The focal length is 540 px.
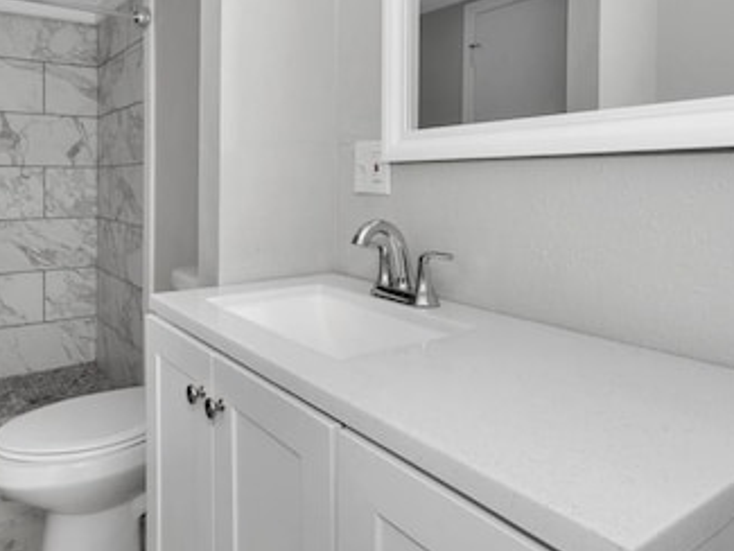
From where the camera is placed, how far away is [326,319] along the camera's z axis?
132 cm

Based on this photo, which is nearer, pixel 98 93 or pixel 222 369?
pixel 222 369

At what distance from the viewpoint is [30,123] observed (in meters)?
2.73

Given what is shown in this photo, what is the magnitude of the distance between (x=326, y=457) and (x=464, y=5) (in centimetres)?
95

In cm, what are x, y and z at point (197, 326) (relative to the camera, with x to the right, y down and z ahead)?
(-31, 9, 94)

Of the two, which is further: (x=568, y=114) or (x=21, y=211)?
(x=21, y=211)

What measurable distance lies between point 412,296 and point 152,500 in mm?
710

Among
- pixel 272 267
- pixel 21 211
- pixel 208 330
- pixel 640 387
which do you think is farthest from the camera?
pixel 21 211

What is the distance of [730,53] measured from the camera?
807 mm

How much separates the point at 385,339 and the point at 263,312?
281 millimetres

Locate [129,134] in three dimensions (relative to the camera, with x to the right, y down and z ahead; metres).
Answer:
(-1.25, -0.74, 2.59)

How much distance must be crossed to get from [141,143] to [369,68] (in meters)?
1.61

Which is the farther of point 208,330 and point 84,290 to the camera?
point 84,290

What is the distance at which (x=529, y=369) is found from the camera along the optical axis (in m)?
0.81

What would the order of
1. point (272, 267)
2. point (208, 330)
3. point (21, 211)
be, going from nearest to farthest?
1. point (208, 330)
2. point (272, 267)
3. point (21, 211)

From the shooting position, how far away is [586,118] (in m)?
0.95

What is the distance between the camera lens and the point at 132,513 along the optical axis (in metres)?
1.61

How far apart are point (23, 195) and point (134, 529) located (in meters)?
2.10

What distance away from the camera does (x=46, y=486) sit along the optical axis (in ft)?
4.48

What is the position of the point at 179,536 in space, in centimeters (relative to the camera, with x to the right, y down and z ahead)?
(-38, 50, 108)

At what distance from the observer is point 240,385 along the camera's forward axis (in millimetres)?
841

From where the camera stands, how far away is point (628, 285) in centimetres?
94

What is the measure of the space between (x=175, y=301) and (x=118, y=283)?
6.44 feet
